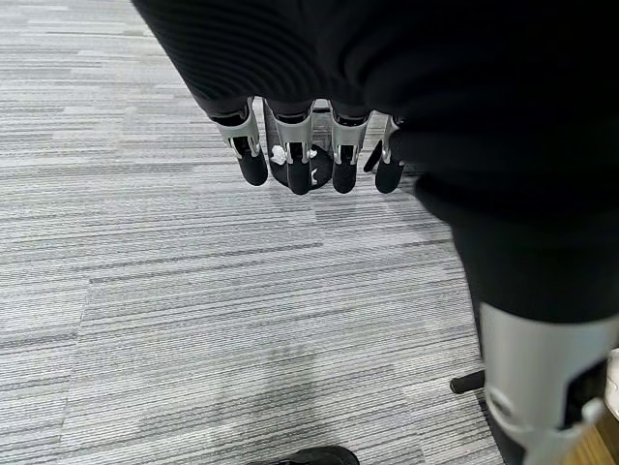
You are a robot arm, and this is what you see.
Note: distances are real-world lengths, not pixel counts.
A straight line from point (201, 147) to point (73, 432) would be 0.625 m long.
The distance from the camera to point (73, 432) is 0.446 m.
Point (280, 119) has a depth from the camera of 0.141 m.
